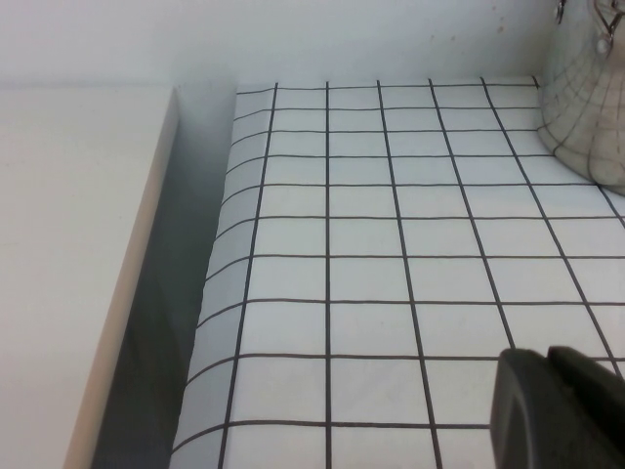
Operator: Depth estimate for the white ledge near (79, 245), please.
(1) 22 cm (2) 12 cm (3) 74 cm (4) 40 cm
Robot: 4
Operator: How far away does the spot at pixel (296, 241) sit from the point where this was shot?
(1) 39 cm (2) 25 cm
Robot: 1
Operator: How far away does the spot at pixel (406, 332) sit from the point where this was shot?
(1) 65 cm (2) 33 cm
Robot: 2
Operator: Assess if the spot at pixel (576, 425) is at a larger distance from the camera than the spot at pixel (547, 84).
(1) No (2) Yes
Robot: 1
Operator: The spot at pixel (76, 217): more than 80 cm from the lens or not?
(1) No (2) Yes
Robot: 1
